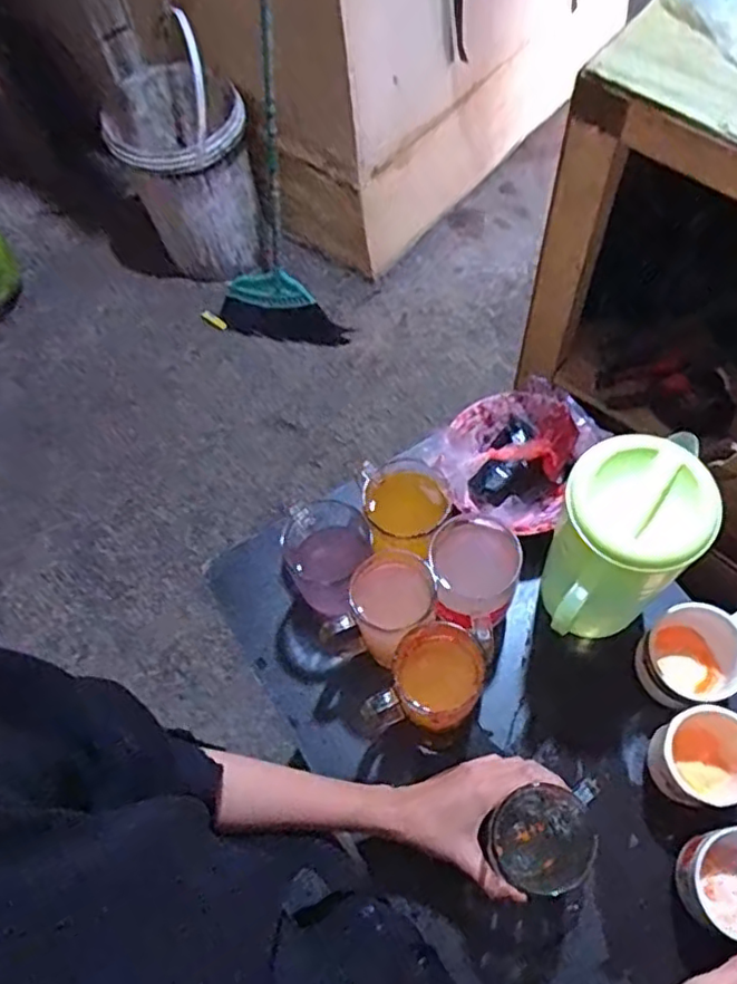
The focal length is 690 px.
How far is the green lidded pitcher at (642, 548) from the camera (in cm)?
57.7
